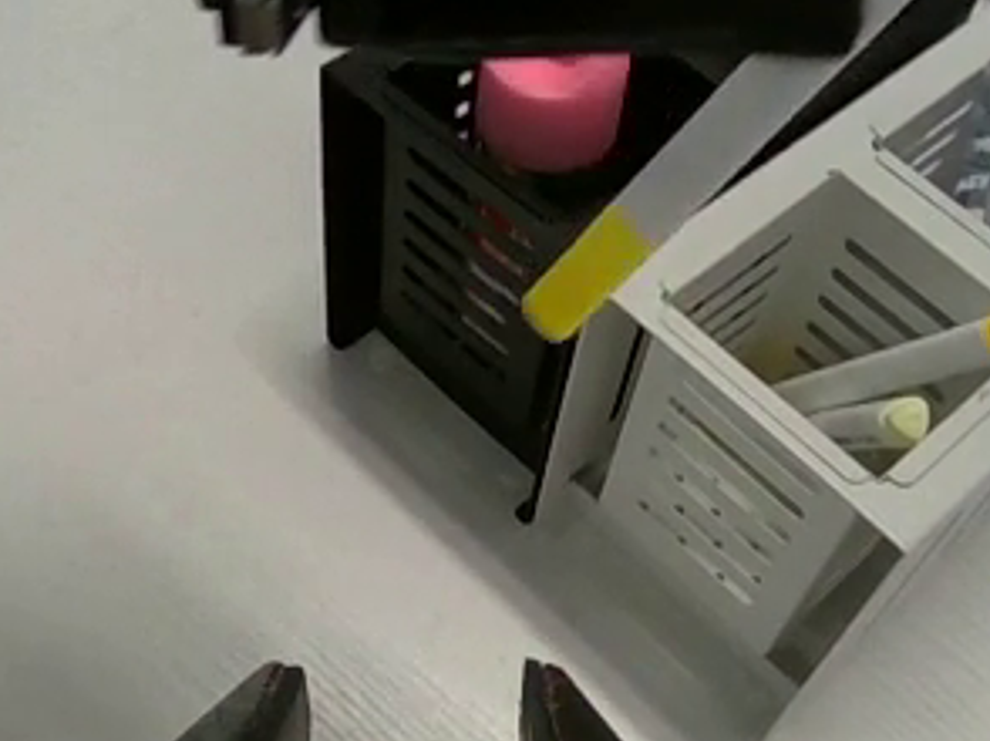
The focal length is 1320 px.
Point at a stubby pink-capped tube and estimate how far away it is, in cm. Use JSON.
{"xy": [543, 106], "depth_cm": 36.4}
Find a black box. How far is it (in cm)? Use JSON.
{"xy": [439, 264], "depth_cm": 42.1}
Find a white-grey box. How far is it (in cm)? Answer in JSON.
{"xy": [739, 479], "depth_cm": 36.5}
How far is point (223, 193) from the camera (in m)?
0.528
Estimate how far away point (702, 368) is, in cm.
33.7
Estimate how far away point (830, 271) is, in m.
0.401
